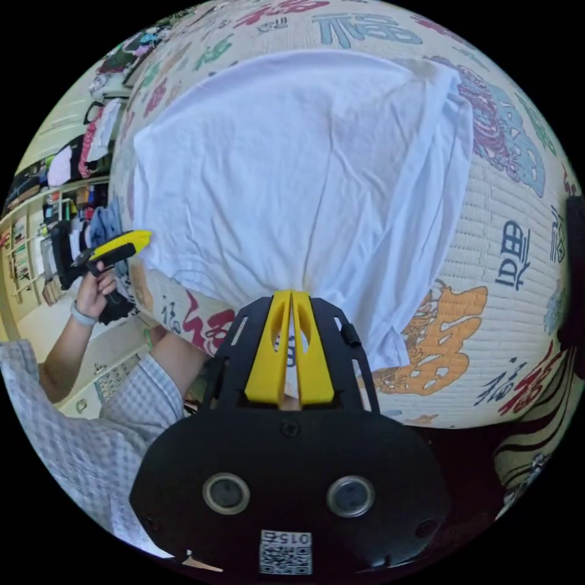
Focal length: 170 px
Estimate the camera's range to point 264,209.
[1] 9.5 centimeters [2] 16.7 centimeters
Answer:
[2]
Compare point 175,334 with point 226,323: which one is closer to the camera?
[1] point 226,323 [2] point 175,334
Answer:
[1]
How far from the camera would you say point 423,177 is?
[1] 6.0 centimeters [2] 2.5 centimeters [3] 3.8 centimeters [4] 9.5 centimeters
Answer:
[4]
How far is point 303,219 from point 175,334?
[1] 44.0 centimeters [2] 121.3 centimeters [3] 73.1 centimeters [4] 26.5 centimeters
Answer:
[1]
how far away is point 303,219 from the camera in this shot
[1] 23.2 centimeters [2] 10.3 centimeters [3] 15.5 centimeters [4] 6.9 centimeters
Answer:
[3]
